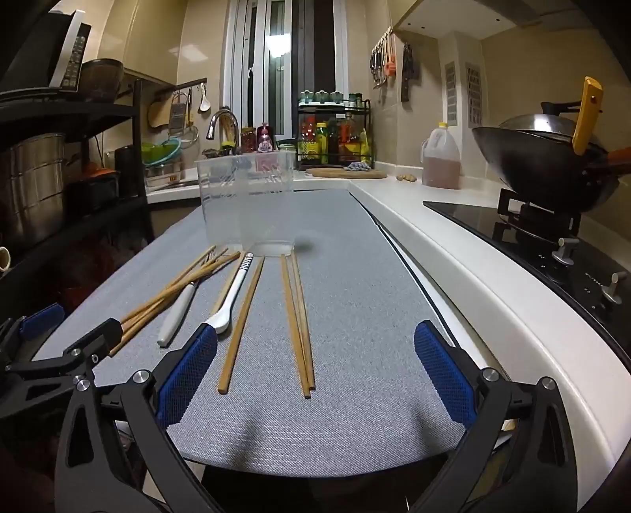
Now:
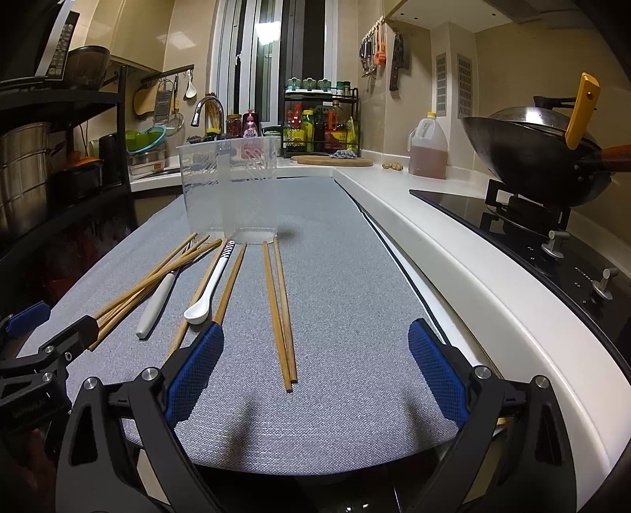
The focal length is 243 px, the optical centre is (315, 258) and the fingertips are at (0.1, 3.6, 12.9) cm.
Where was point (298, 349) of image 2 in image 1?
[316, 358]
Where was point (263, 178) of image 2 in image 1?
[280, 191]
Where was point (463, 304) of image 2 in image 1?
[476, 314]
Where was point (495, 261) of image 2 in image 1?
[506, 270]
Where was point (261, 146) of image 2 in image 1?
[277, 161]
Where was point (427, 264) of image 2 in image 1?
[441, 275]
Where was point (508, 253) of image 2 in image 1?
[519, 262]
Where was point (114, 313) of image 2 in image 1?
[134, 321]
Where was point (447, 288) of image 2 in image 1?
[460, 299]
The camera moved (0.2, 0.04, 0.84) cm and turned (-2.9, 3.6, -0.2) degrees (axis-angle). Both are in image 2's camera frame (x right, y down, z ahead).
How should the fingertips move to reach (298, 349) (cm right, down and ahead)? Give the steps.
In image 1: (316, 358)
Lens distortion: small
Corrected for the turn = (316, 358) rotated by (2.9, -3.6, 0.2) degrees = (301, 344)
Disparity in y = 344 - 349 = -5 px, too small to triangulate
Depth ≈ 17.9 cm
Right of the camera ≈ -1.3 cm
Down from the camera ≈ 7.1 cm
From the fingertips = (right, down, depth) - fingertips = (-1.3, 7.1, 17.9) - (0.1, 3.6, 12.9) = (-1.4, 3.5, 5.0) cm
Would closing now pinch that exact spot? no
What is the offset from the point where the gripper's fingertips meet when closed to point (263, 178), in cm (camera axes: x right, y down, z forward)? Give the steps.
In image 1: (280, 191)
Lens distortion: small
Corrected for the turn = (280, 191) rotated by (2.9, -3.6, 0.2) degrees = (264, 177)
Disparity in x = 264 - 263 = 1 px, too small to triangulate
Depth ≈ 31.2 cm
Right of the camera ≈ -7.0 cm
Down from the camera ≈ -10.8 cm
From the fingertips = (right, down, depth) - fingertips = (-7.0, -10.8, 31.2) - (0.1, 3.6, 12.9) = (-7.1, -14.4, 18.3) cm
Would closing now pinch that exact spot? no
